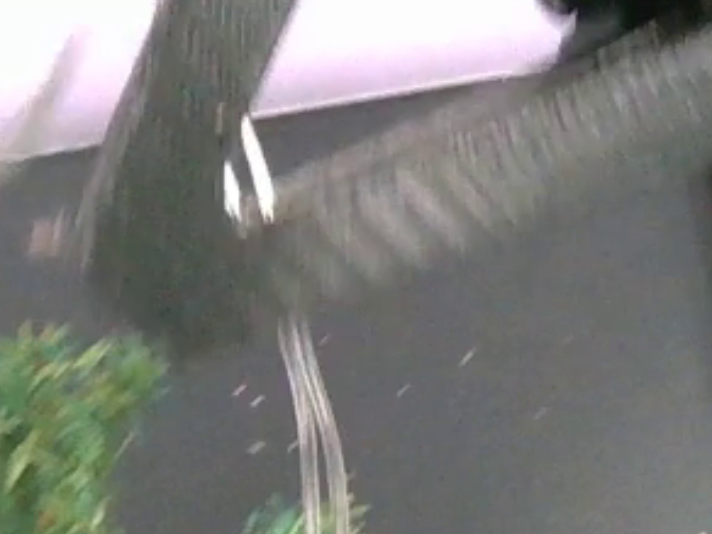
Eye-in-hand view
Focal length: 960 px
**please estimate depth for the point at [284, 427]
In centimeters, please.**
about 52.5 centimeters

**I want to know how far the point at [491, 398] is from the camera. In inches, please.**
about 20.1 inches

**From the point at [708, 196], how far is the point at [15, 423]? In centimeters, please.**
about 45.2 centimeters

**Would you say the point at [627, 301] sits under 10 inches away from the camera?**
no

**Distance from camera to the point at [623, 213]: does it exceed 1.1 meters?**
no

